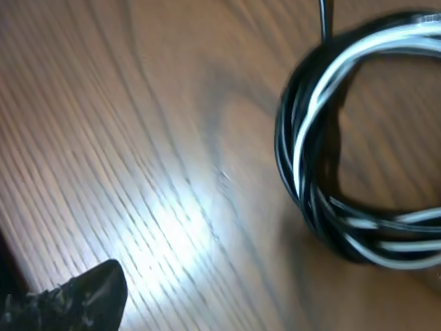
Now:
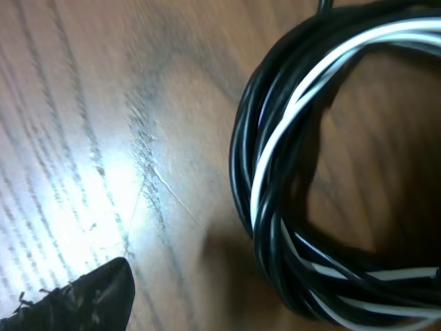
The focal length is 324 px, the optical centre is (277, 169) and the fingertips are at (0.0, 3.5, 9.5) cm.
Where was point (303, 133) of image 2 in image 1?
[325, 127]
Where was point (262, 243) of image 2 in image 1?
[306, 207]
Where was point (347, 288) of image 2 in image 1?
[377, 235]
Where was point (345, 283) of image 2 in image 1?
[375, 231]
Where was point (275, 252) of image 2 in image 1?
[316, 212]
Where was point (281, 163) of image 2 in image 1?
[310, 147]
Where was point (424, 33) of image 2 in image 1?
[398, 41]
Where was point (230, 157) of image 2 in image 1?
[275, 152]
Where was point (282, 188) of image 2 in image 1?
[314, 166]
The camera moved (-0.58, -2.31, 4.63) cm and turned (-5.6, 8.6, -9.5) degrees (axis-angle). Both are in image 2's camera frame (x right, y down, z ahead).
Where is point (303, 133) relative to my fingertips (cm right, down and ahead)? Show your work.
Match in image 1: (325, 127)
Lens distortion: small
With the camera's turn undone = (325, 127) rotated by (5.6, -8.6, 9.5) degrees = (286, 100)
Shift in y = 100 - 133 = -33 px
Pixels from centre = 100 - 169 = -69 px
Depth = (focal length * move down - pixels from centre * move ahead) / shift = (324 * (-2.31) - (-69) * 4.63) / (-33) = (-748.44 - (-319.47)) / (-33) = -428.97 / (-33) = 13.0 cm
Right of the camera = (x - centre x) * depth / focal length = (303 - 277) * 13.0 / 324 = 1.0 cm
Down from the camera = (y - centre y) * depth / focal length = (133 - 169) * 13.0 / 324 = -1.4 cm
From the fingertips = (right, down, depth) - fingertips = (1.0, -1.4, 13.0) - (0.0, 3.5, 9.5) = (1.0, -4.9, 3.5) cm
Is that point where the fingertips would close? no
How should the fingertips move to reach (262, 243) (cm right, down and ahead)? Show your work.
Match in image 1: (306, 207)
Lens distortion: small
With the camera's turn undone = (306, 207) rotated by (5.6, -8.6, 9.5) degrees = (253, 175)
Shift in y = 175 - 243 = -68 px
Pixels from centre = 175 - 169 = 6 px
Depth = (focal length * move down - pixels from centre * move ahead) / shift = (324 * (-2.31) - 6 * 4.63) / (-68) = (-748.44 - 27.78) / (-68) = -776.22 / (-68) = 11.4 cm
Right of the camera = (x - centre x) * depth / focal length = (262 - 277) * 11.4 / 324 = -0.5 cm
Down from the camera = (y - centre y) * depth / focal length = (243 - 169) * 11.4 / 324 = 2.6 cm
From the fingertips = (right, down, depth) - fingertips = (-0.5, 2.6, 11.4) - (0.0, 3.5, 9.5) = (-0.5, -0.9, 1.9) cm
Is that point where the fingertips would close? no
